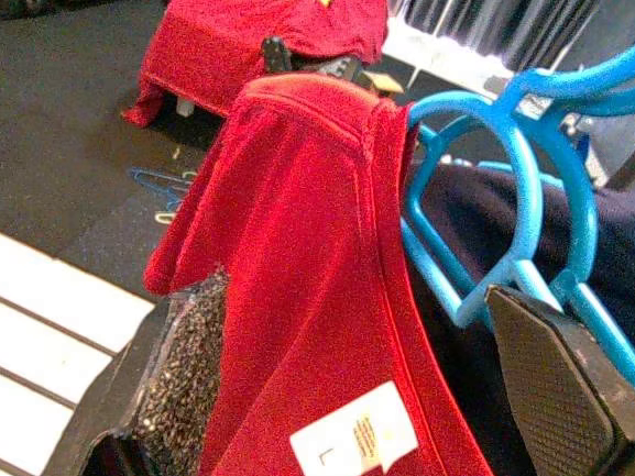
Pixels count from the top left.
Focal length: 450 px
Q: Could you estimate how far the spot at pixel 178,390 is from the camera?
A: 7.3 cm
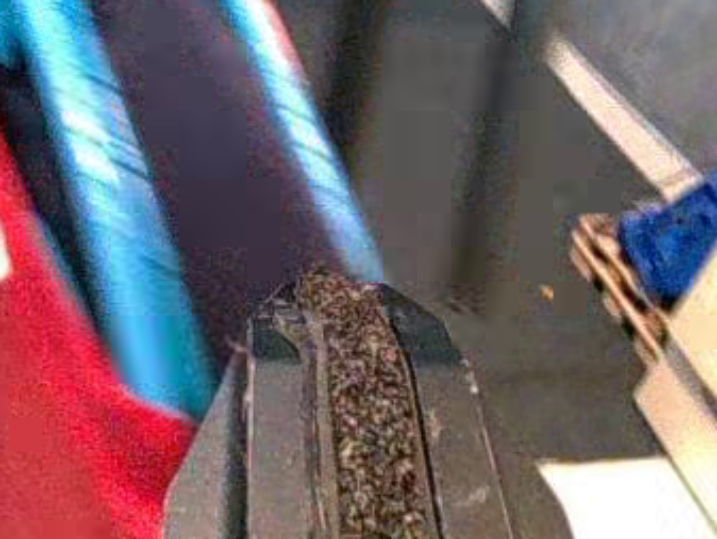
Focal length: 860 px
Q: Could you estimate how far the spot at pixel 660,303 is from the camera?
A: 129.0 cm
